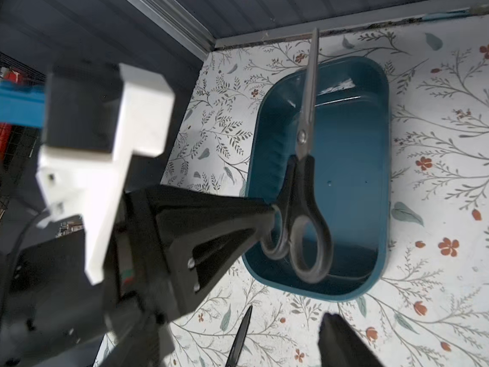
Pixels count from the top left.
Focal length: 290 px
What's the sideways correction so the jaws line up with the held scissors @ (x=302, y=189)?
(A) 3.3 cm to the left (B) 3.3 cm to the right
(B)
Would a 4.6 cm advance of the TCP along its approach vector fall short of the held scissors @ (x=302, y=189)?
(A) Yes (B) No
(A)
